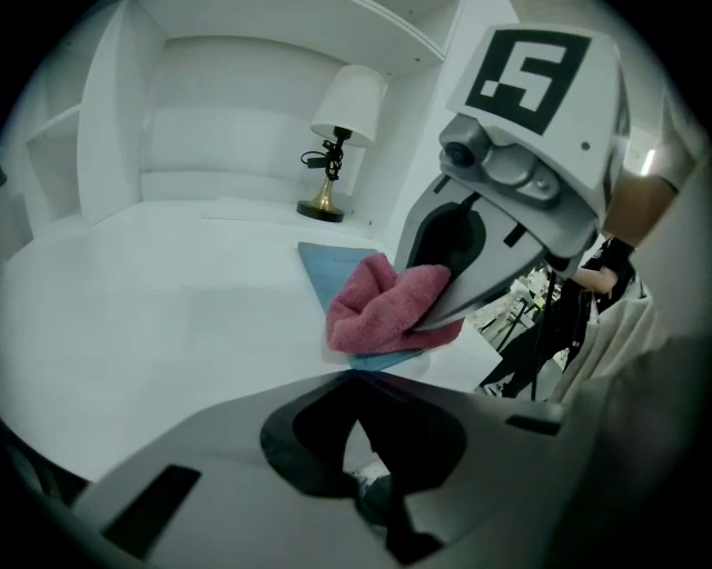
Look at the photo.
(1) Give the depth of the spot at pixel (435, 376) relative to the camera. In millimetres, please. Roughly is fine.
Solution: About 125mm.
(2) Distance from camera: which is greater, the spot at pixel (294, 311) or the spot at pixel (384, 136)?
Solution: The spot at pixel (384, 136) is more distant.
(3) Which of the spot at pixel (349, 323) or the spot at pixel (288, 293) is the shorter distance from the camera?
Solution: It's the spot at pixel (349, 323).
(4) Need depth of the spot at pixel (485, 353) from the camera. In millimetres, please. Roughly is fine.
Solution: Maybe 172mm.
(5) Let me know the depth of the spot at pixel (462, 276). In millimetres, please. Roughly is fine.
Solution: I'd say 91mm.
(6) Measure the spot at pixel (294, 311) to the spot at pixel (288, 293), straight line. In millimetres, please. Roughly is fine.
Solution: Roughly 26mm in a straight line.
